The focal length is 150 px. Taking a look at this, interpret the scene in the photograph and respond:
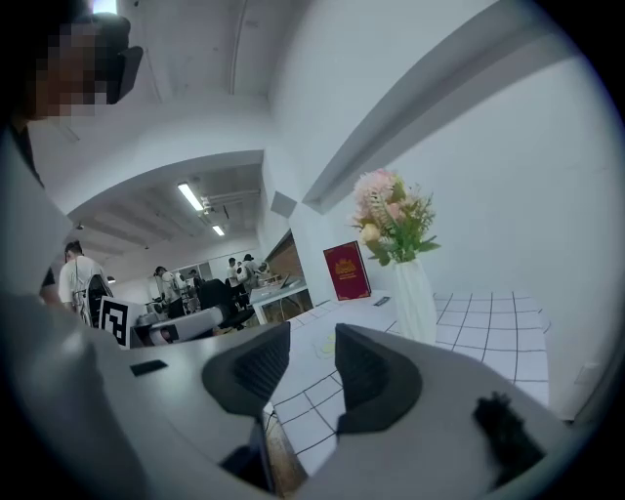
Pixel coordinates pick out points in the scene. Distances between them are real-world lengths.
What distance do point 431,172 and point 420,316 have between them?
542 mm

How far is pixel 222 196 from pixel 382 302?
3416 millimetres

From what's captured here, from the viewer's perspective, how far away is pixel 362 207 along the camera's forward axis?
236 mm

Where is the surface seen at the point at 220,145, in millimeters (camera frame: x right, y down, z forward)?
(-891, -986, 1064)

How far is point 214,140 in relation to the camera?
1040 millimetres

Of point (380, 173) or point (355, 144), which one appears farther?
point (355, 144)

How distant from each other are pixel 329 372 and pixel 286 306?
3.623 metres

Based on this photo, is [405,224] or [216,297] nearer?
[405,224]

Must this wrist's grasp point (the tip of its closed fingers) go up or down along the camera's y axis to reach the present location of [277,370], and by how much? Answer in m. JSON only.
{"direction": "down", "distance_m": 0.030}

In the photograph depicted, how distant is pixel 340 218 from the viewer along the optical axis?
1046 millimetres

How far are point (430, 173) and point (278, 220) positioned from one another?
2.009m

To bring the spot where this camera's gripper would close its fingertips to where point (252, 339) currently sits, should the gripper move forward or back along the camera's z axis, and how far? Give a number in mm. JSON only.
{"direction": "back", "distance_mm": 36}

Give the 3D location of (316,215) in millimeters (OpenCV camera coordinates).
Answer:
(13, -295, 1227)

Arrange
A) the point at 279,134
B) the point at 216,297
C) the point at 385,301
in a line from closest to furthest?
the point at 385,301
the point at 279,134
the point at 216,297

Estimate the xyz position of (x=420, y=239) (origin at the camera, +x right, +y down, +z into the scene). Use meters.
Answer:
(0.172, -0.017, 0.211)

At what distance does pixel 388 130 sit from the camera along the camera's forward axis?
0.520 metres

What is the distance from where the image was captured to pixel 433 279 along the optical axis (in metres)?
0.532

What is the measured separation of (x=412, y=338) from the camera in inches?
8.12

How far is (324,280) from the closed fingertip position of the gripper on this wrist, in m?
1.092

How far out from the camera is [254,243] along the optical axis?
560.8 centimetres

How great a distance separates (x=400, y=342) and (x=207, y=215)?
14.741 ft

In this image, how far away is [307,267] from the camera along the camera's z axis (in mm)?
1393

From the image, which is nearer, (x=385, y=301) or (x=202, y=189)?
(x=385, y=301)

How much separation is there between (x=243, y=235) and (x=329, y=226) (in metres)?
5.246

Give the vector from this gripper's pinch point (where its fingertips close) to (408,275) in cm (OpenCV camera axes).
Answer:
(15.6, -1.2, 10.4)

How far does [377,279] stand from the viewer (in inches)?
33.61

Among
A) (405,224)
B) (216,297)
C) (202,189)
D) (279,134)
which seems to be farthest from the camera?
(202,189)
